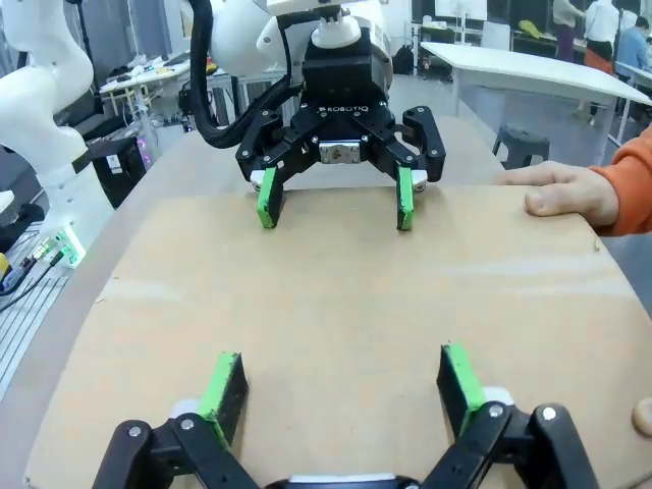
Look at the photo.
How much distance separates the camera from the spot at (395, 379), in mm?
approximately 142 millimetres
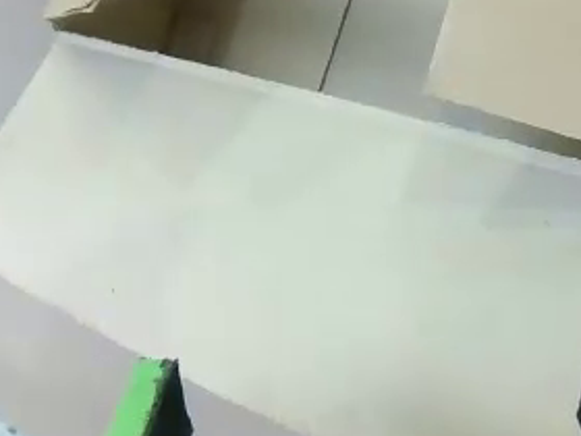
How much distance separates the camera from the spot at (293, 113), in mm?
approximately 315 millimetres
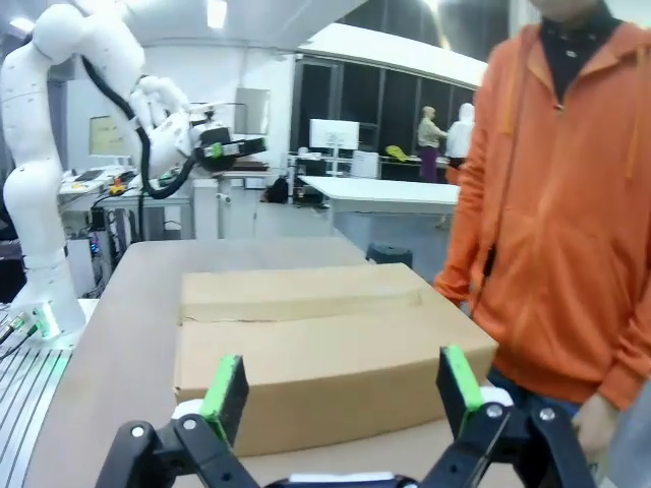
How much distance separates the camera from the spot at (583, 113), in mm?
approximately 370 millimetres
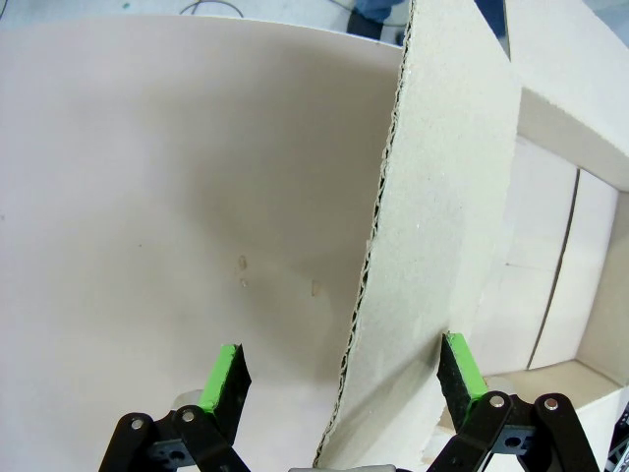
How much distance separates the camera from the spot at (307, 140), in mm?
approximately 238 millimetres
